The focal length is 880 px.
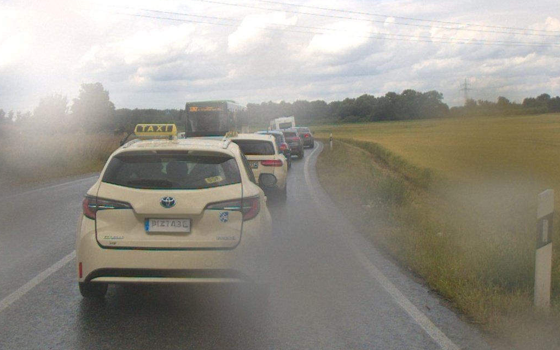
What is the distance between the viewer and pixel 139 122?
8406mm

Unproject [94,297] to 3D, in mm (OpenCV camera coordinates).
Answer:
(-1568, 984, 7414)

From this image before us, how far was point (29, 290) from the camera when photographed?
8496 mm

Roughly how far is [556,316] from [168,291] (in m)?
3.25

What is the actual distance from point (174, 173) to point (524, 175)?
81.2ft

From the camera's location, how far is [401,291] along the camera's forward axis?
28.7ft

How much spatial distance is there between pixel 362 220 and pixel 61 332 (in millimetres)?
8237

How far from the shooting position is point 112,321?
282 inches

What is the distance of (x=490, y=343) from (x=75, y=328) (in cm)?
346

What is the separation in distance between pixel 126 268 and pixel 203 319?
0.73 meters

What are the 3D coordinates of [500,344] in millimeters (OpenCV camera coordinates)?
(1641, 1203, 6798)

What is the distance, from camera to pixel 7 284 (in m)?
8.80

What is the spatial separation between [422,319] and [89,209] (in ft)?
9.60

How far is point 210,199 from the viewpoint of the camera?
23.5 ft

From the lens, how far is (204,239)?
23.3ft

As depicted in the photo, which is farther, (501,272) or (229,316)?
(501,272)

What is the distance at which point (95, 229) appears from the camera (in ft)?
23.4

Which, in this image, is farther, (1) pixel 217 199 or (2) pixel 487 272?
(2) pixel 487 272

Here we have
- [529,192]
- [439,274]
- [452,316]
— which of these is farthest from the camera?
[529,192]

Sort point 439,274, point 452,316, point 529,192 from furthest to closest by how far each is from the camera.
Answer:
point 529,192 > point 439,274 > point 452,316

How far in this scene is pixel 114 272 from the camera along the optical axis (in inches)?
284

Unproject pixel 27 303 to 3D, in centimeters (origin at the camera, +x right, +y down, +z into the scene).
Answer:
(-227, 111, 788)

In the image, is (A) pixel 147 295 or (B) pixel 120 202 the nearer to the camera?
(B) pixel 120 202
